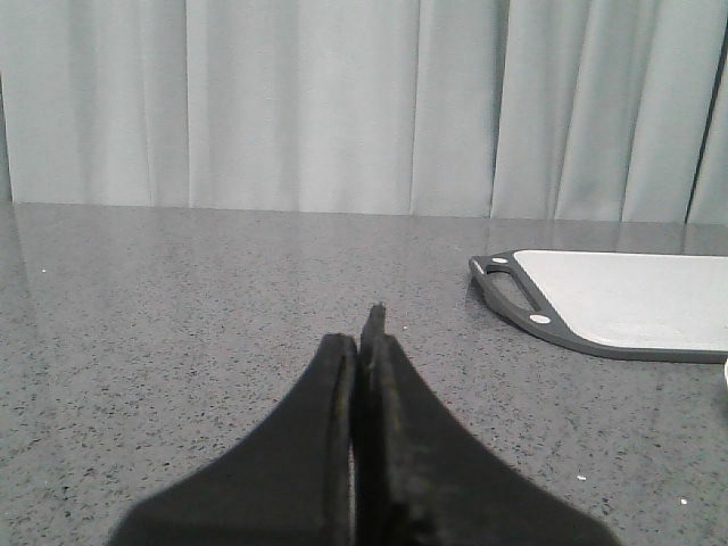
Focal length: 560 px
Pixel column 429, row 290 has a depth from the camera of 50.7 centimetres.
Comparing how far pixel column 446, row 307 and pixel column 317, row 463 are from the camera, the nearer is pixel column 317, row 463.
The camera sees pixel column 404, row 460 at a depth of 7.1 centimetres.
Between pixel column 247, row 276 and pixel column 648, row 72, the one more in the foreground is pixel column 247, row 276.
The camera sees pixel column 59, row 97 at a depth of 74.7 centimetres.
